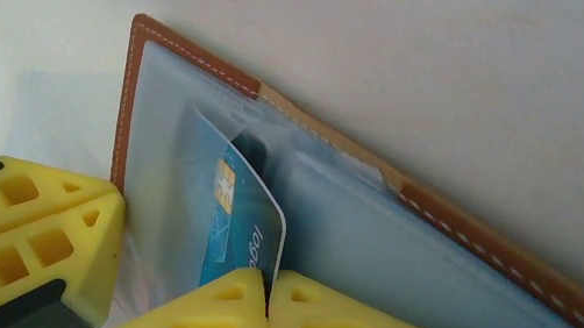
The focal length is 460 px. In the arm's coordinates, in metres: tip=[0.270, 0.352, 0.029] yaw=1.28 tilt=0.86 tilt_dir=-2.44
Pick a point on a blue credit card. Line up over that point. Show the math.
Blue credit card: pixel (248, 226)
Going straight down, the gripper lands at: (303, 280)
Offset right in the image ≈ -0.012 m
Offset up in the image ≈ 0.011 m
Image right, in the arm's axes = (cos(yaw), sin(yaw)) = (cos(1.28), sin(1.28)) = (0.287, 0.958)
Image up, in the arm's axes = (-sin(yaw), cos(yaw)) = (-0.958, 0.287)
Move = offset right × image right + offset up × image up = -0.012 × (0.287, 0.958) + 0.011 × (-0.958, 0.287) = (-0.014, -0.008) m
Goal = tip + move = (0.270, 0.352) + (-0.014, -0.008) = (0.256, 0.344) m
Distance to move = √((-0.014)² + (-0.008)²) = 0.016 m
Already lined up (within 0.02 m)? 0.016 < 0.02, so yes
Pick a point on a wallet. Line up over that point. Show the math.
Wallet: pixel (370, 232)
Going straight down, the gripper lands at: (303, 280)
Offset right in the image ≈ 0.017 m
Offset up in the image ≈ 0.014 m
Image right, in the arm's axes = (cos(yaw), sin(yaw)) = (cos(1.28), sin(1.28)) = (0.287, 0.958)
Image up, in the arm's axes = (-sin(yaw), cos(yaw)) = (-0.958, 0.287)
Move = offset right × image right + offset up × image up = 0.017 × (0.287, 0.958) + 0.014 × (-0.958, 0.287) = (-0.009, 0.020) m
Goal = tip + move = (0.270, 0.352) + (-0.009, 0.020) = (0.261, 0.372) m
Distance to move = √((-0.009)² + 0.020²) = 0.022 m
Already lined up (within 0.02 m)? 0.022 ≥ 0.02, so no
